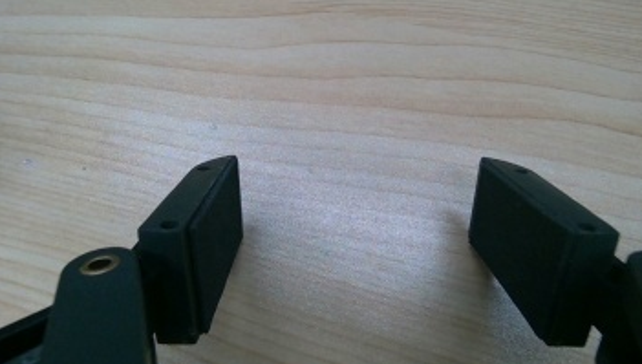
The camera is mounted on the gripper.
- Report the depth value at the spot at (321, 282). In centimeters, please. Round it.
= 10
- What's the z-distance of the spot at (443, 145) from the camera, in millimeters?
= 120
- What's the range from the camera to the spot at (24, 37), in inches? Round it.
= 6
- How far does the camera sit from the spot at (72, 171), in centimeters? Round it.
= 12
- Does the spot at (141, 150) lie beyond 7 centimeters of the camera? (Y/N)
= Y
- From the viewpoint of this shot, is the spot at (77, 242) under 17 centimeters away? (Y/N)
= Y
